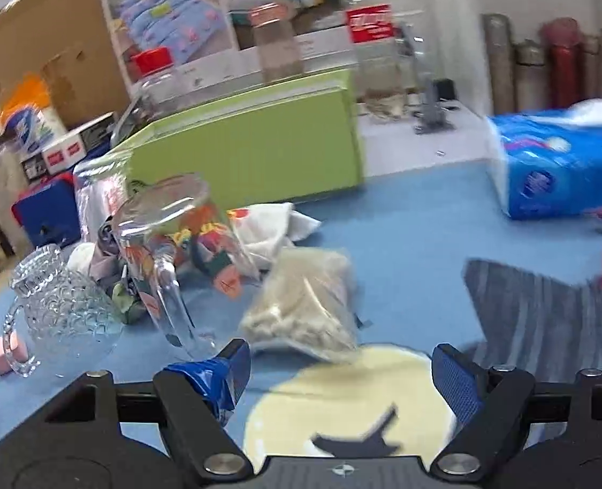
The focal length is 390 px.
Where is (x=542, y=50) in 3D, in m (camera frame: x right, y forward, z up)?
(0.388, 0.510, 0.326)

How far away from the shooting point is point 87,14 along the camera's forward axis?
559mm

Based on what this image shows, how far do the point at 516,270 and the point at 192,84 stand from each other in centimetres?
58.1

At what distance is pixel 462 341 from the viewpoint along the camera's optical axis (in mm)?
199

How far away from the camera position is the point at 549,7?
0.501m

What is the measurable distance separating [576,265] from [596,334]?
0.204 feet

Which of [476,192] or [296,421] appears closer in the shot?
[296,421]

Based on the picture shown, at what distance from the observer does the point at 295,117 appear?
32.7cm

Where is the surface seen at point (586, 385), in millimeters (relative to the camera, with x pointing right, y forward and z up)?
(64, 69, -32)

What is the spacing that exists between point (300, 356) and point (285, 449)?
0.060 meters

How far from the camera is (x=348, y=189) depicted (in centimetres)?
38.1

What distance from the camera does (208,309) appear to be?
22.8 cm

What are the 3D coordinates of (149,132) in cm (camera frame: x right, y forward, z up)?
(-20.7, 49.9, 15.0)

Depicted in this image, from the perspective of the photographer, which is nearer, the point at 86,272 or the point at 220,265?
the point at 220,265

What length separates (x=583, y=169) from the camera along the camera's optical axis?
22.6cm

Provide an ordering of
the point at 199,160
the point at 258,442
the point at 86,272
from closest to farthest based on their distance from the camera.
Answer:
the point at 258,442 → the point at 86,272 → the point at 199,160

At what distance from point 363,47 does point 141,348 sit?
1.405 ft

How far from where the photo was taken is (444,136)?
0.419m

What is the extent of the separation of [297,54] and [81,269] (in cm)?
37.7

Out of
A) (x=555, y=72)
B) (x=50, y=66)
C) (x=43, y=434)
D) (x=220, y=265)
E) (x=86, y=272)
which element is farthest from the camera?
(x=50, y=66)

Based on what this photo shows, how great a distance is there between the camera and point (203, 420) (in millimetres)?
70

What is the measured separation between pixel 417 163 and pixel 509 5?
424 millimetres

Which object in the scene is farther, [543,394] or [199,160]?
[199,160]
